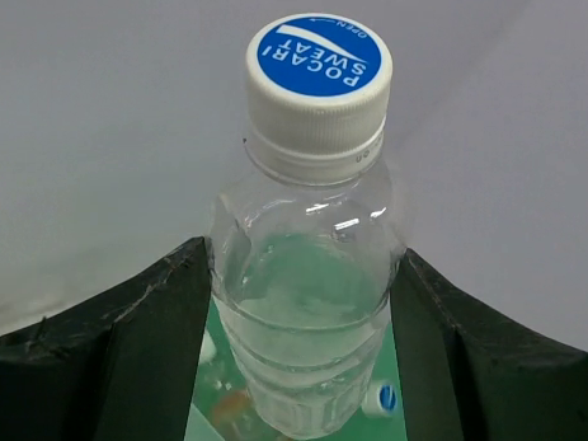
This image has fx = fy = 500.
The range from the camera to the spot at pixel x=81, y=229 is 18.7 in.
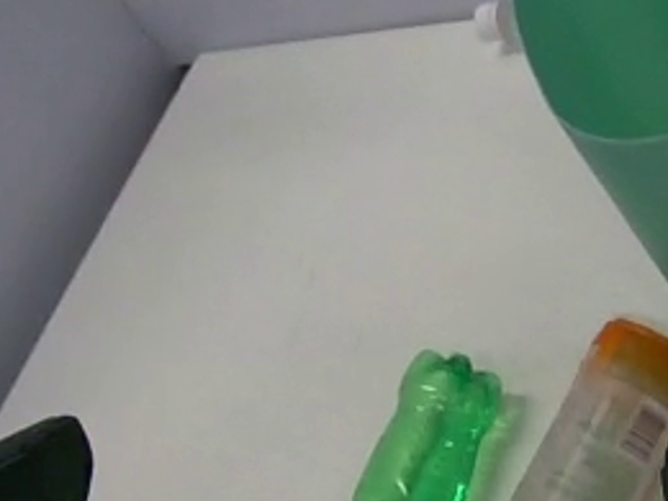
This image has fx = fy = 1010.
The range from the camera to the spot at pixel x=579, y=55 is 18.4 in.
